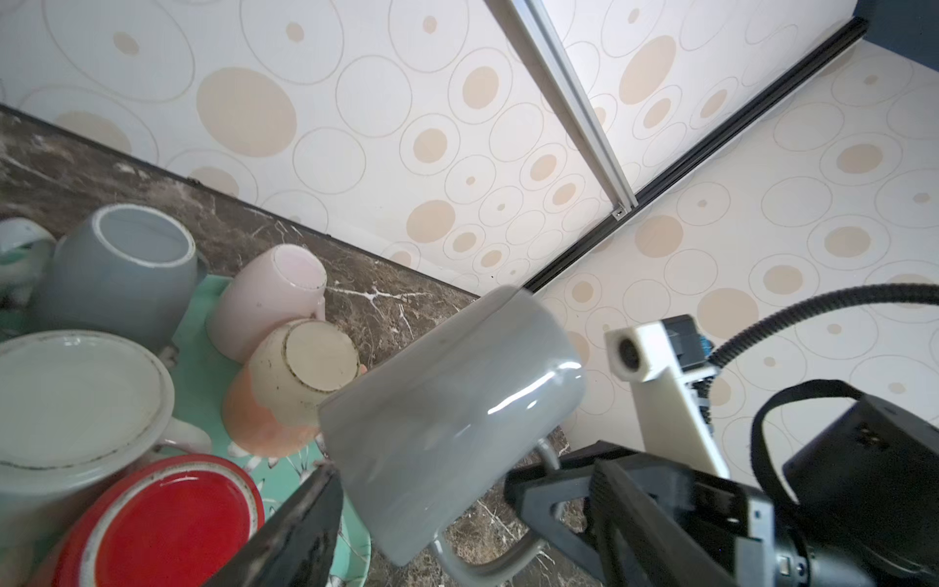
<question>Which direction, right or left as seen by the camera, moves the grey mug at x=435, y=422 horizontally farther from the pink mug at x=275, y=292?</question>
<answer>right</answer>
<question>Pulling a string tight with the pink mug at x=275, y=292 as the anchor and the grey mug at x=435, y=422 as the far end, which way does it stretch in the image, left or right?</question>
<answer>right</answer>
